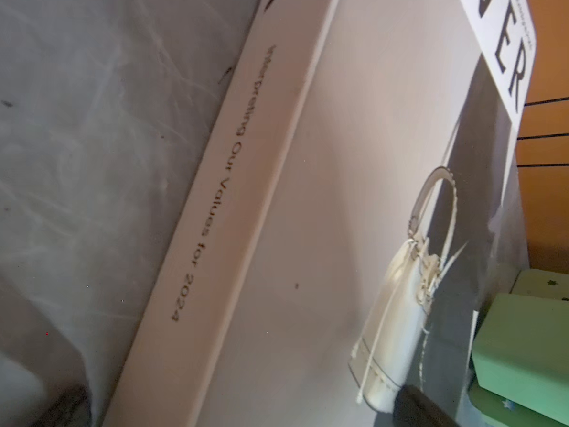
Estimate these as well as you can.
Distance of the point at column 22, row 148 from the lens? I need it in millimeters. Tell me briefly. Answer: The distance between the lens and the point at column 22, row 148 is 77 mm.
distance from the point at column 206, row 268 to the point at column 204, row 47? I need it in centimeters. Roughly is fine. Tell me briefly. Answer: Straight-line distance, the point at column 206, row 268 to the point at column 204, row 47: 7 cm.
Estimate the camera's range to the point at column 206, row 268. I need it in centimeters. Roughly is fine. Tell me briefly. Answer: The point at column 206, row 268 appears at a camera distance of 9 cm.
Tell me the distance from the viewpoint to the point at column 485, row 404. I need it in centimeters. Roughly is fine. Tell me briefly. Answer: Along the camera's viewing axis, the point at column 485, row 404 is 33 cm out.
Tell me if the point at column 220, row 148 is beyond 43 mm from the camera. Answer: Yes.
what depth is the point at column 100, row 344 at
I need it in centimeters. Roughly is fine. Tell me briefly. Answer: The camera is separated from the point at column 100, row 344 by 9 cm.
